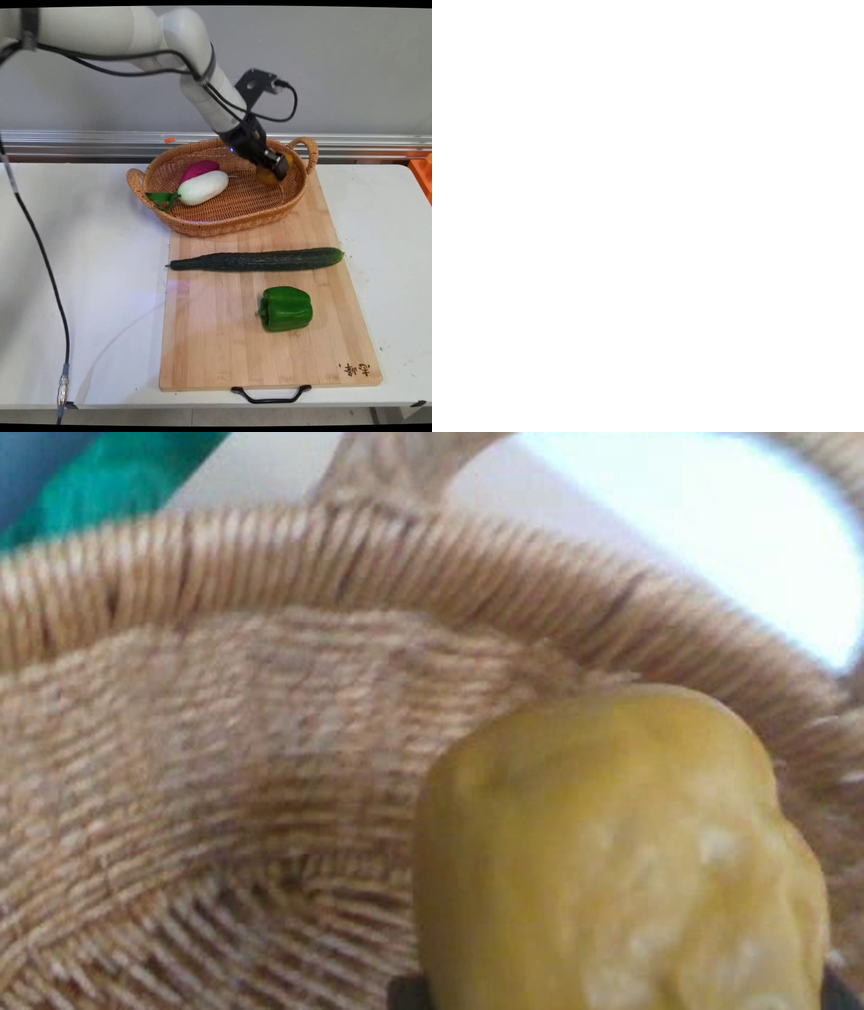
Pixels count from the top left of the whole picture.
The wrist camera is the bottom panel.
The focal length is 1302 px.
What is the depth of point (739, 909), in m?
0.150
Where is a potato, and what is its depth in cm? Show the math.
Pixel: (625, 947)
Edges: (425, 977), (828, 950)
Size in pixels = √((828 - 425)² + (977 - 950)²) = 404 px
True size ≈ 4.8 cm
Depth = focal length × true size / size in pixels = 1302 × 4.8 / 404 = 15.5 cm
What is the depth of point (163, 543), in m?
0.209
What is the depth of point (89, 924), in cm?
25.8
